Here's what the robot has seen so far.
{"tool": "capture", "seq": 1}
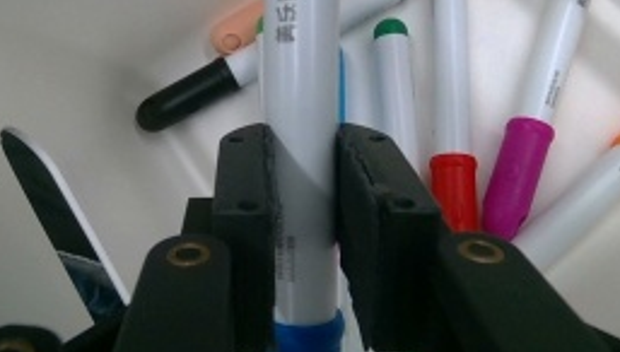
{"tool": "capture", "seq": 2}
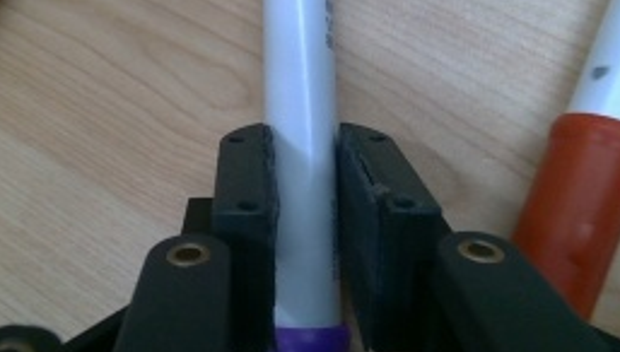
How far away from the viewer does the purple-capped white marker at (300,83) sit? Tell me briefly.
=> Approximately 9.0 cm.
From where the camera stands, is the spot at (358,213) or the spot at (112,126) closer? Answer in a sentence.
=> The nearer one is the spot at (358,213).
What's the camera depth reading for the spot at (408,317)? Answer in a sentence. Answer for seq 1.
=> It's 7.8 cm away.
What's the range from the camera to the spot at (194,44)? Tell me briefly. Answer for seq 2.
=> Close to 12.2 cm.
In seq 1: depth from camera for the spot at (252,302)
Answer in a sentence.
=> The depth is 7.5 cm.
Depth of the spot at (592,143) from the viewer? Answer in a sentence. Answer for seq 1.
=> The depth is 22.1 cm.
